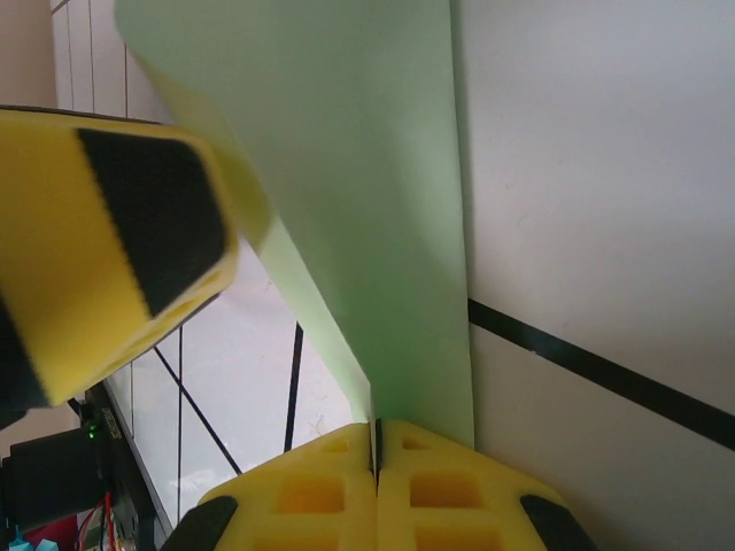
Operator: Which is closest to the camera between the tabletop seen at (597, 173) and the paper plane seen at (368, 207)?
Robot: The tabletop.
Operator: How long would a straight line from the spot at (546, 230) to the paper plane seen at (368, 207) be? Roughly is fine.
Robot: 4 cm.
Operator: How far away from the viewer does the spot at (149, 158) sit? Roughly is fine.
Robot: 6 cm.
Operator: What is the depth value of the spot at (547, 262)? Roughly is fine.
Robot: 7 cm.
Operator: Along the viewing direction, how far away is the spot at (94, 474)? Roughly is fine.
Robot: 34 cm.
